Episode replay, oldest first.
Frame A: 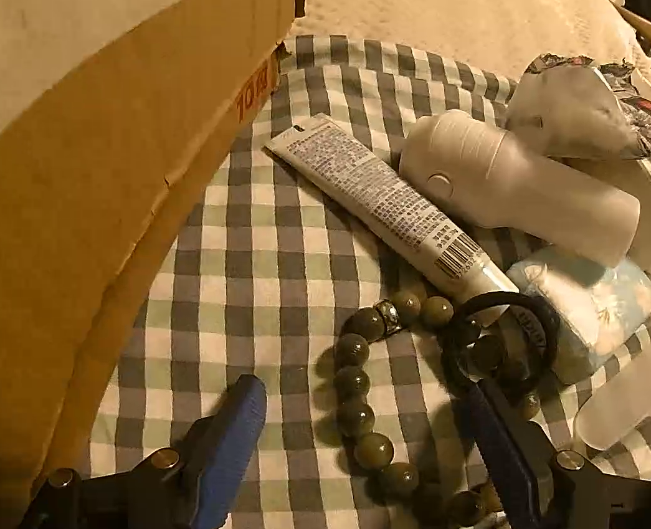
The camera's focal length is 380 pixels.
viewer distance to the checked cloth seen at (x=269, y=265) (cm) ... 12.7
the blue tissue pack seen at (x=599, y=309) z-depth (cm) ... 11.2
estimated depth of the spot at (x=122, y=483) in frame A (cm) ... 6.4
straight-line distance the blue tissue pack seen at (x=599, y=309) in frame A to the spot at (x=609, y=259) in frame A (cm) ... 2.0
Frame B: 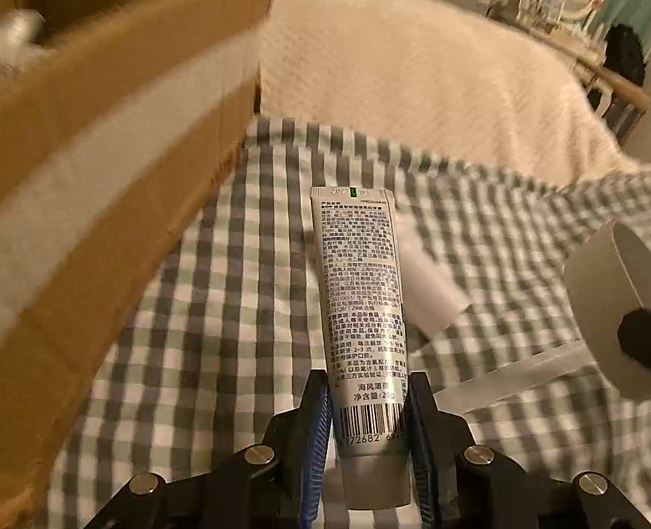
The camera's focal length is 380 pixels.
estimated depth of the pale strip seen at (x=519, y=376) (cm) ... 18.6
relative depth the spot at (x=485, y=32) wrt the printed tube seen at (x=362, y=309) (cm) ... 33.5
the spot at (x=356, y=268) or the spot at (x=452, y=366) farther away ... spot at (x=452, y=366)
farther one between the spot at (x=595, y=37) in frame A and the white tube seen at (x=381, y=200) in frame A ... spot at (x=595, y=37) in frame A
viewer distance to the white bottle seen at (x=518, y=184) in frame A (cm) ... 12.3
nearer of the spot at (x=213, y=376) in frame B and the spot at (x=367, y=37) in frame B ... spot at (x=213, y=376) in frame B
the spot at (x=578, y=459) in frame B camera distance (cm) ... 13.8
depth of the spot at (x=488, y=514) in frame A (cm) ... 8.7
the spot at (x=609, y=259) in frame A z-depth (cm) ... 11.5
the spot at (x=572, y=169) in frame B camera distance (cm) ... 36.2
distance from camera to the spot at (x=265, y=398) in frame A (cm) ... 10.4
